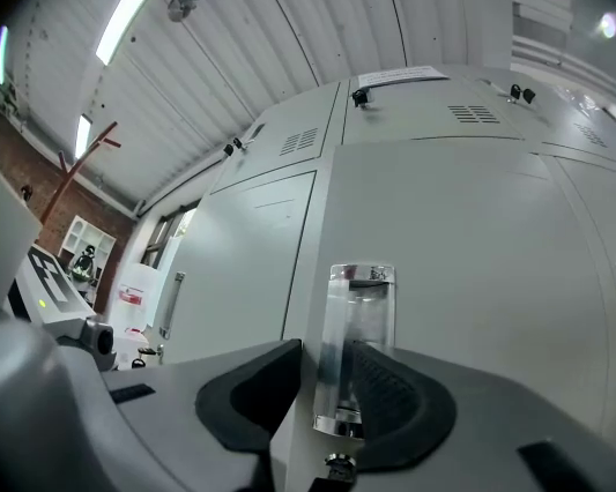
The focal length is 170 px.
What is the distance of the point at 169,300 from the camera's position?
0.806 feet

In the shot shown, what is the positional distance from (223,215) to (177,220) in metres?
3.237

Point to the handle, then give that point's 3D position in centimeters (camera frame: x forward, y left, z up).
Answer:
(358,310), at (11.1, -3.4, -4.4)

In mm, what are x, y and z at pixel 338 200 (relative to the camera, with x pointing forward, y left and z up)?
(178, -31, 48)

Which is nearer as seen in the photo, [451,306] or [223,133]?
[451,306]

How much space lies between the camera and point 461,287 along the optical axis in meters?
0.099

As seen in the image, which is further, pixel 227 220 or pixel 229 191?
pixel 229 191

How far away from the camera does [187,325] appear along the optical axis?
19.8cm

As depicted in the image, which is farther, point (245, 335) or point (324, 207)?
point (324, 207)

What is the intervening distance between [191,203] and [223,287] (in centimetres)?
315.9

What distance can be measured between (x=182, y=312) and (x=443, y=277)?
31.1cm

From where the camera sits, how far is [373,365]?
7.0 centimetres

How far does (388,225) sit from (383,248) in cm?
2.7

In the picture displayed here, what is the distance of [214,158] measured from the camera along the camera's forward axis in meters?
1.874

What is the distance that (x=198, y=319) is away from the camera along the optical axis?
0.193 meters

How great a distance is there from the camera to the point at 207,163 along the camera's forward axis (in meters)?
1.950

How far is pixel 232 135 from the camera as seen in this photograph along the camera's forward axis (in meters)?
1.785

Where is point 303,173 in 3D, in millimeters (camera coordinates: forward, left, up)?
(234, 7, 100)
